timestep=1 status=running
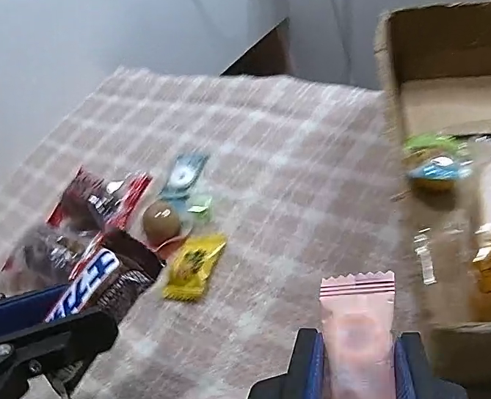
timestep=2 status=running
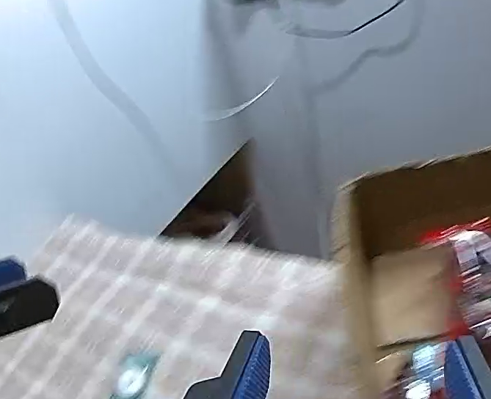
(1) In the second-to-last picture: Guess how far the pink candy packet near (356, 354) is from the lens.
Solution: I'd say 11.9 centimeters.
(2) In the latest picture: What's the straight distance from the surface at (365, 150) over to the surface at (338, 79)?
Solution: 12.6 centimeters or so.
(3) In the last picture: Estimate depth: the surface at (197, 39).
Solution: Depth: 68.4 centimeters.
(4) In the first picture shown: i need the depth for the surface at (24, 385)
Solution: The camera is 14.0 centimeters from the surface at (24, 385).
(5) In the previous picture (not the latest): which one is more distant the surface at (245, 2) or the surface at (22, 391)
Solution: It's the surface at (245, 2).
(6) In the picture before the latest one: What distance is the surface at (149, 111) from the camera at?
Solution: I'd say 42.9 centimeters.
